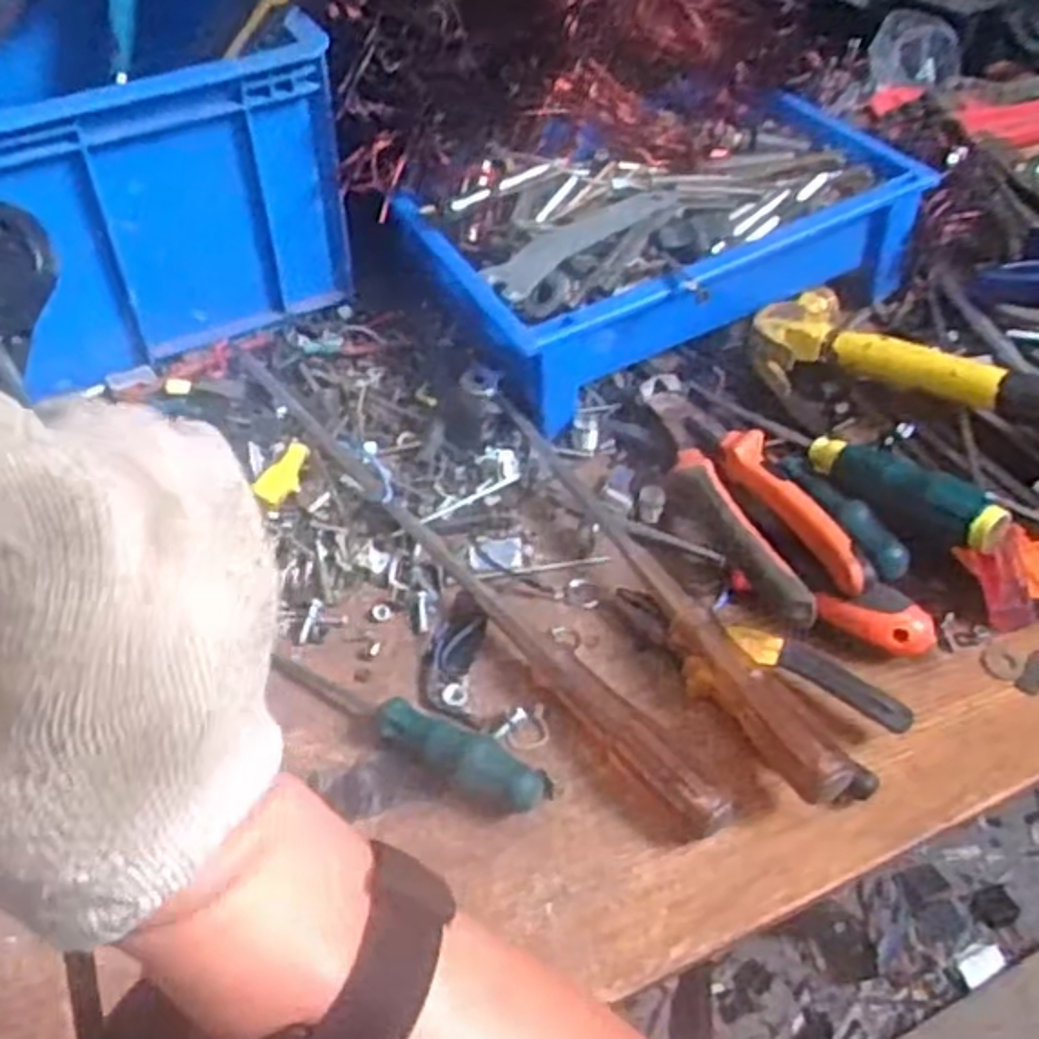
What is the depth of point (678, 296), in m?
0.659
